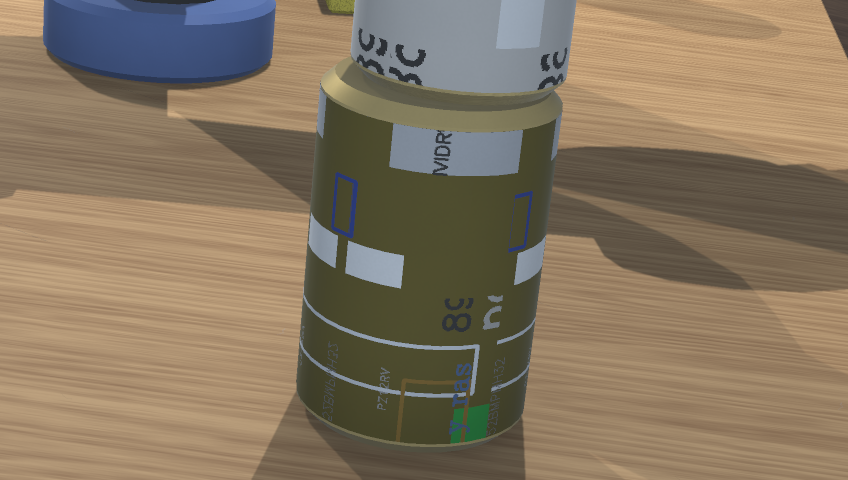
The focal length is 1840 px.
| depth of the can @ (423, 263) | 53.9 cm |
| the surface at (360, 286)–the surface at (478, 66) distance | 7.5 cm |
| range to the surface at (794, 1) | 123.4 cm |
